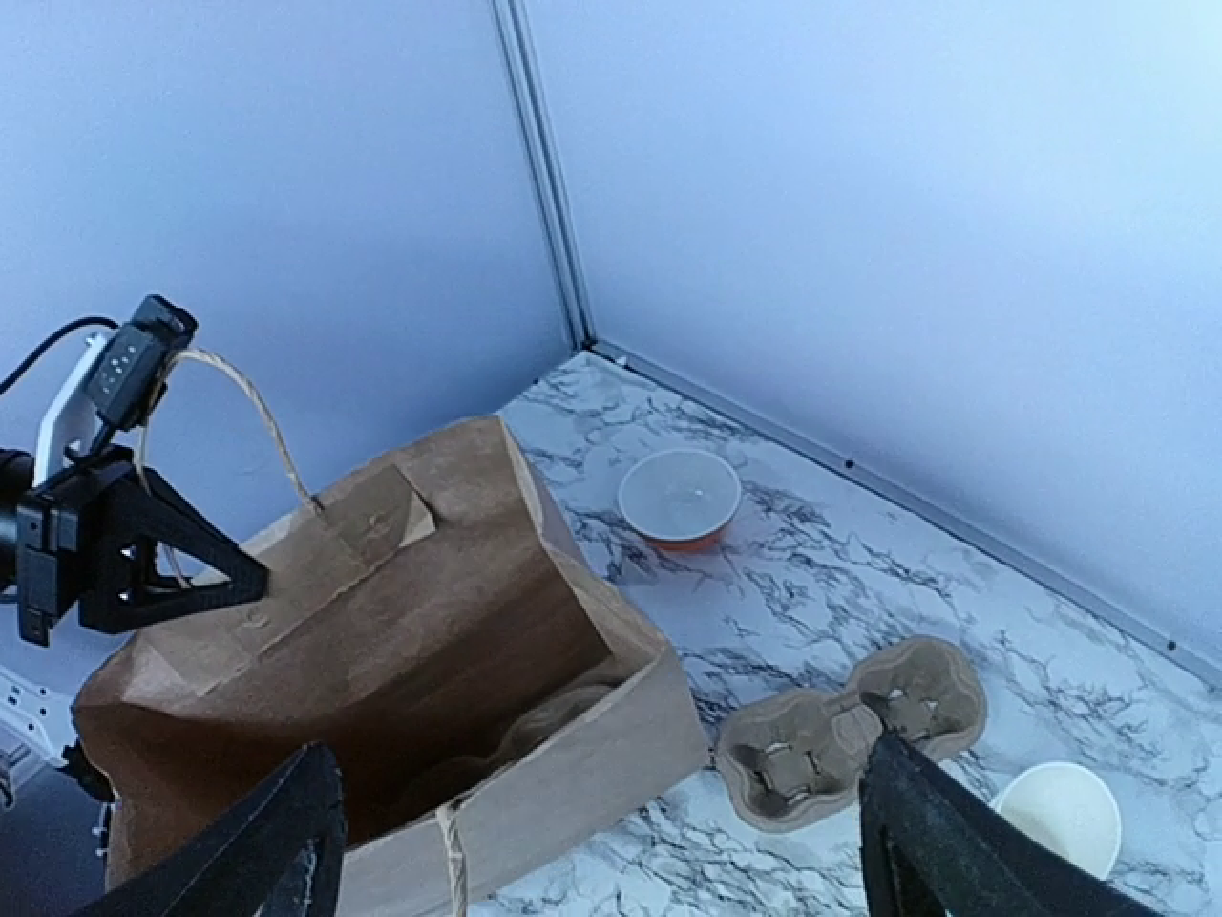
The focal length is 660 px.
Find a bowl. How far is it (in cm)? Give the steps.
Pixel: (680, 495)
Edge pixels: (628, 472), (727, 521)
Span in the image = sqrt((727 - 628)^2 + (521 - 472)^2) = 110 px
True span: about 11.1 cm
Distance from the camera = focal length * true span / span in the image = 660 * 11.1 / 110 = 66.6 cm
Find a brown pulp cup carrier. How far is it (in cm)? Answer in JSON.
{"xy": [791, 753], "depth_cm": 47.2}
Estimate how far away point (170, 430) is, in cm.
59.8
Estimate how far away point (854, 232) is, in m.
0.535
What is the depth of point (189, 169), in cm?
51.1
